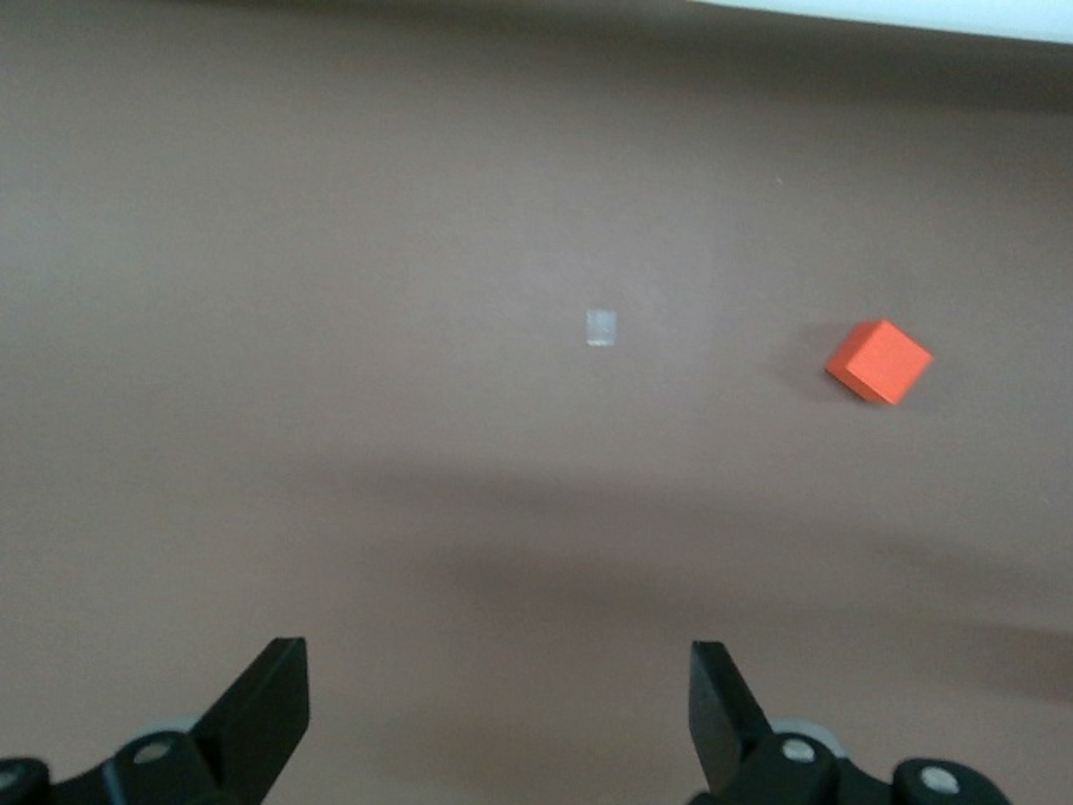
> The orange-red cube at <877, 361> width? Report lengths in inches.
2.5
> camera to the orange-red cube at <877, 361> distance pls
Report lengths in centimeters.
50.9
